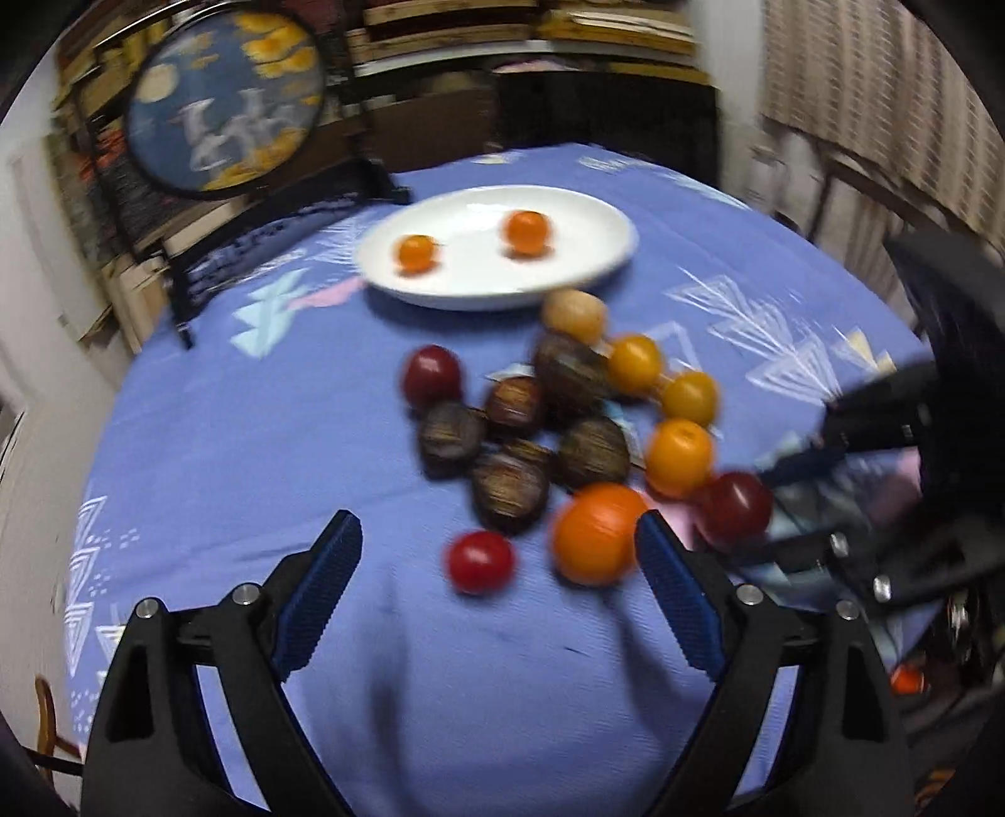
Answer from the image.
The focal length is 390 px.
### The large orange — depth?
13.2 cm or so.

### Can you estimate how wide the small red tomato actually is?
Maybe 2.9 cm.

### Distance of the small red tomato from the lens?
It's 14.5 cm away.

